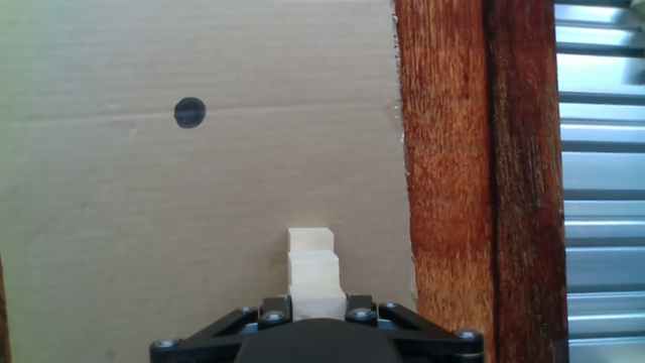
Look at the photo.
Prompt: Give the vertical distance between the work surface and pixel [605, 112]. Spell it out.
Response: Zero centimetres

